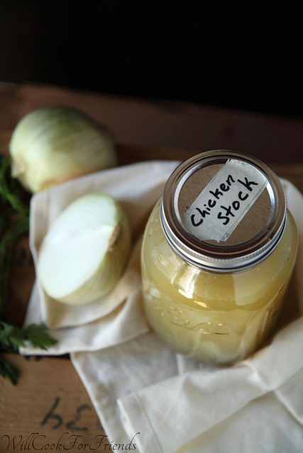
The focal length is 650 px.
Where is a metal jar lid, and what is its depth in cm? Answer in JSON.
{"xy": [223, 210], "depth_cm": 38.4}
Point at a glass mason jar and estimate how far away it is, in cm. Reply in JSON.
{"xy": [218, 257], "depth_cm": 36.4}
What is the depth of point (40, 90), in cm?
67.5
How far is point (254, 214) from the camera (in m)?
0.382
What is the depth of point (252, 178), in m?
0.391
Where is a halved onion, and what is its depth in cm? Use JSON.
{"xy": [84, 250], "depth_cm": 46.6}
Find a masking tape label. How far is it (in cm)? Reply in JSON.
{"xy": [224, 201], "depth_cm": 38.6}
